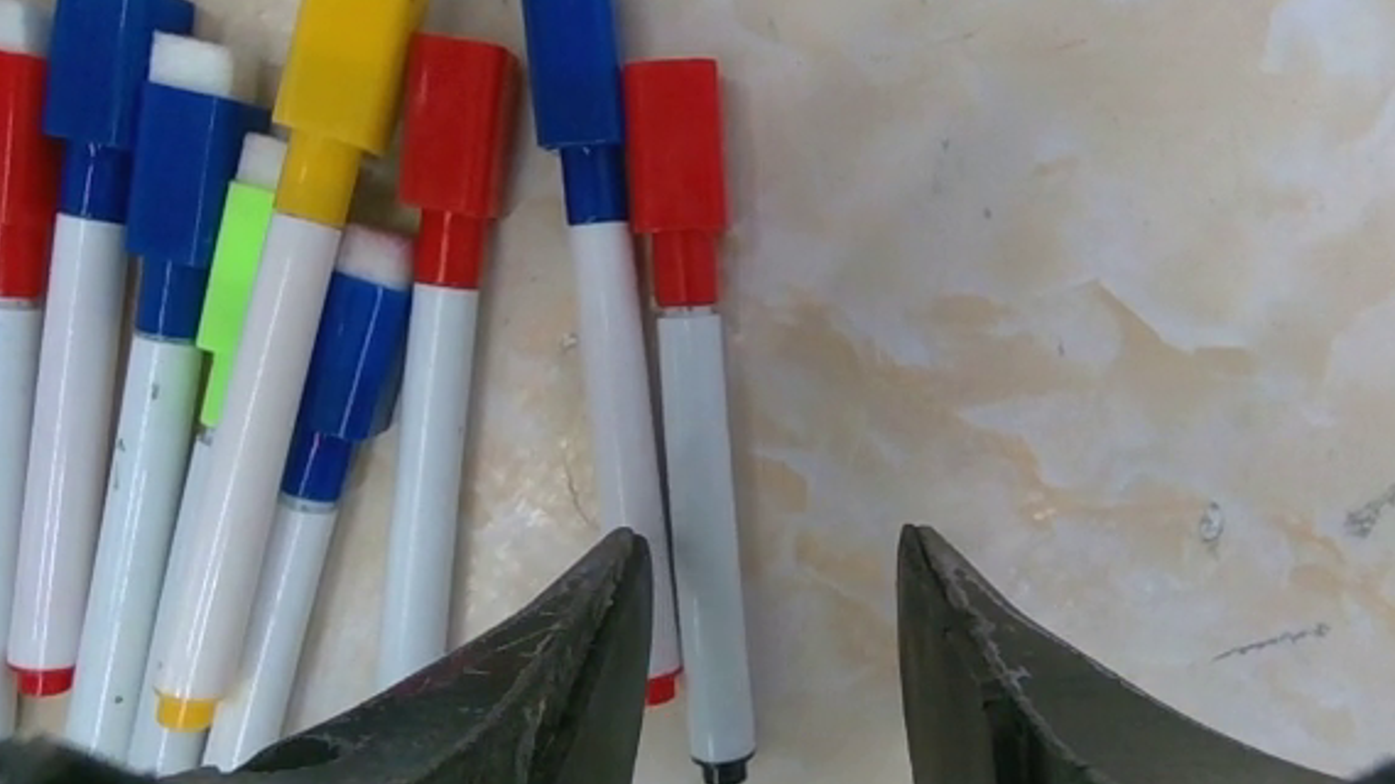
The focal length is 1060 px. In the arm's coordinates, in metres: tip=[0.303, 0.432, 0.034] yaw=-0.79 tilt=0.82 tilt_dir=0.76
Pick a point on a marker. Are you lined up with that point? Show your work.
Marker: at (111, 13)
Spot straight below the gripper: (773, 535)
Offset right in the image ≈ -0.089 m
Offset up in the image ≈ 0.073 m
Image right, in the arm's axes = (cos(yaw), sin(yaw)) = (cos(-0.79), sin(-0.79)) = (0.704, -0.710)
Image up, in the arm's axes = (-sin(yaw), cos(yaw)) = (0.710, 0.704)
Move = offset right * image right + offset up * image up = -0.089 * (0.704, -0.710) + 0.073 * (0.710, 0.704) = (-0.011, 0.115) m
Target = tip + move = (0.303, 0.432) + (-0.011, 0.115) = (0.292, 0.547) m
Distance to move = sqrt((-0.011)^2 + 0.115^2) = 0.116 m
Lined up (within 0.02 m)? 0.116 >= 0.02, so no
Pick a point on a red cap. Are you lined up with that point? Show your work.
Red cap: at (459, 74)
Spot straight below the gripper: (773, 535)
Offset right in the image ≈ -0.043 m
Offset up in the image ≈ 0.065 m
Image right, in the arm's axes = (cos(yaw), sin(yaw)) = (cos(-0.79), sin(-0.79)) = (0.704, -0.710)
Image up, in the arm's axes = (-sin(yaw), cos(yaw)) = (0.710, 0.704)
Move = offset right * image right + offset up * image up = -0.043 * (0.704, -0.710) + 0.065 * (0.710, 0.704) = (0.016, 0.076) m
Target = tip + move = (0.303, 0.432) + (0.016, 0.076) = (0.319, 0.508) m
Distance to move = sqrt(0.016^2 + 0.076^2) = 0.078 m
Lined up (within 0.02 m)? 0.078 >= 0.02, so no
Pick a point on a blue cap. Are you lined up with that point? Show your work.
Blue cap: at (349, 388)
Spot straight below the gripper: (773, 535)
Offset right in the image ≈ -0.059 m
Offset up in the image ≈ 0.023 m
Image right, in the arm's axes = (cos(yaw), sin(yaw)) = (cos(-0.79), sin(-0.79)) = (0.704, -0.710)
Image up, in the arm's axes = (-sin(yaw), cos(yaw)) = (0.710, 0.704)
Move = offset right * image right + offset up * image up = -0.059 * (0.704, -0.710) + 0.023 * (0.710, 0.704) = (-0.025, 0.058) m
Target = tip + move = (0.303, 0.432) + (-0.025, 0.058) = (0.278, 0.490) m
Distance to move = sqrt((-0.025)^2 + 0.058^2) = 0.063 m
Lined up (within 0.02 m)? 0.063 >= 0.02, so no
